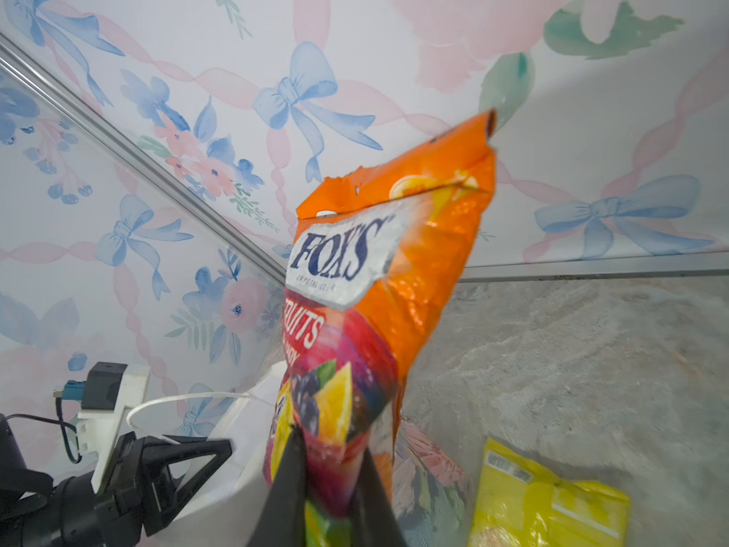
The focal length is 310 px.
What's the distance to the spot at column 75, row 76 from the camera position? Answer: approximately 47 cm
Could you work out the distance between the spot at column 538, row 466 and the spot at column 155, row 496? Answer: approximately 39 cm
What's the z-distance of the spot at column 237, row 190 from the camera? Answer: approximately 60 cm
Which object, the spot at column 115, row 301 or the spot at column 538, row 466, has more distance to the camera? Answer: the spot at column 115, row 301
What's the z-distance of the spot at column 168, row 313 from the camera? Answer: approximately 63 cm
Can you tell how far the spot at column 155, row 496 is from the camera? Answer: approximately 25 cm
Tell me how far into the scene the spot at column 545, row 142 sits, measured from the camera. Answer: approximately 36 cm
